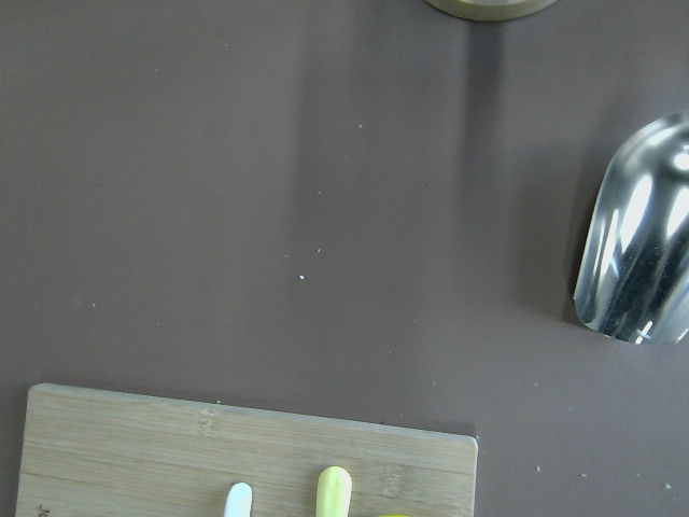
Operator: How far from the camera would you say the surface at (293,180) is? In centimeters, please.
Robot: Approximately 37.2 cm
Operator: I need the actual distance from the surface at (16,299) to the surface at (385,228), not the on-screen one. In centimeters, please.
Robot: Approximately 30.1 cm
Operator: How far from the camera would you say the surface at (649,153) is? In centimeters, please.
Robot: Approximately 30.6 cm
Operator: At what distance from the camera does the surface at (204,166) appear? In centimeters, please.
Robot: Approximately 38.2 cm
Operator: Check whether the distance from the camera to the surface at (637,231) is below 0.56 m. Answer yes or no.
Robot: Yes
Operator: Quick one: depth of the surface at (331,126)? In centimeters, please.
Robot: Approximately 37.0 cm
